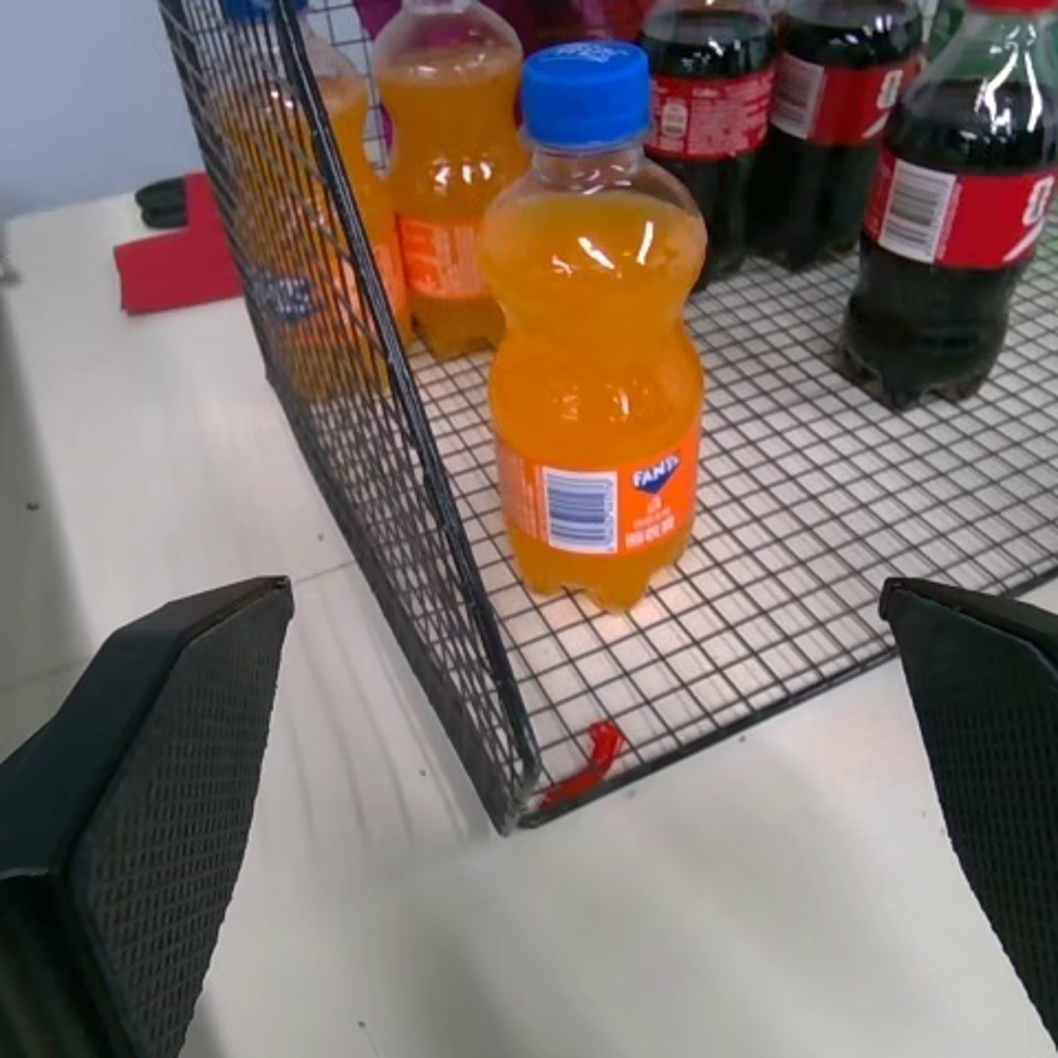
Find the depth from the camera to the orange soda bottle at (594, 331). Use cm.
It's 21.9 centimeters away.
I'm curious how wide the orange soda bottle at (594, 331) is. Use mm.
Maybe 49 millimeters.
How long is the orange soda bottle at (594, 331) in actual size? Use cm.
Best guess, 15.5 centimeters.
